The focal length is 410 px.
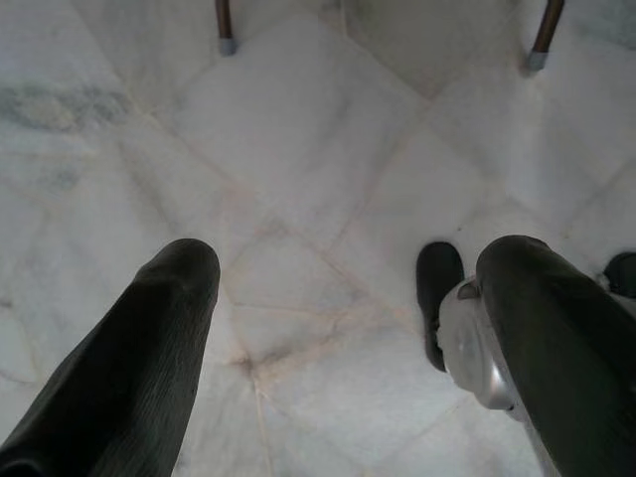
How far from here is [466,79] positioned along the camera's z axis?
58.3cm

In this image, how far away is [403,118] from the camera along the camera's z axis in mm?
593

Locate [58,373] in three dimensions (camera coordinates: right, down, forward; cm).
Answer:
(-4.0, 2.1, 6.1)

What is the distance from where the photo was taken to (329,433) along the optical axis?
617mm

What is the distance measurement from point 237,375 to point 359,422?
20.1 centimetres

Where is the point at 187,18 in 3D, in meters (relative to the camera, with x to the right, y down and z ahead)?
(-0.207, -0.338, 0.622)

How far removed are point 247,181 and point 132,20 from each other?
0.32 metres

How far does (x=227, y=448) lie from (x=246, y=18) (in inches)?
26.26

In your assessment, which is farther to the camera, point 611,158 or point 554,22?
point 611,158

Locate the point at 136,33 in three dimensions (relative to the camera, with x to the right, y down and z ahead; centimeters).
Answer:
(-29.0, -32.0, 63.3)

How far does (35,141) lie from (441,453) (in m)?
0.81

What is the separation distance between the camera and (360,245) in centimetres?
60.3

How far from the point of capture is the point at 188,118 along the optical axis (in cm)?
62.8

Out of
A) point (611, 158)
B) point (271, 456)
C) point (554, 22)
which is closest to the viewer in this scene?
point (554, 22)

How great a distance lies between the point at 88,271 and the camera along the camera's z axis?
65.9cm

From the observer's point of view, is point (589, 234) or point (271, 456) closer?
point (589, 234)

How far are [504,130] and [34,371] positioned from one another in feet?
2.76

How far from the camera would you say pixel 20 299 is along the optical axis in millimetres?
676

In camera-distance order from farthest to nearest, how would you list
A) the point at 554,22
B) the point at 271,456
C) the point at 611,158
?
the point at 271,456
the point at 611,158
the point at 554,22

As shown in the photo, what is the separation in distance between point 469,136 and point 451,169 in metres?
0.05

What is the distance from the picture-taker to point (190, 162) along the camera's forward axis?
630 mm

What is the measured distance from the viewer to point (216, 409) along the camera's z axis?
63.5 cm
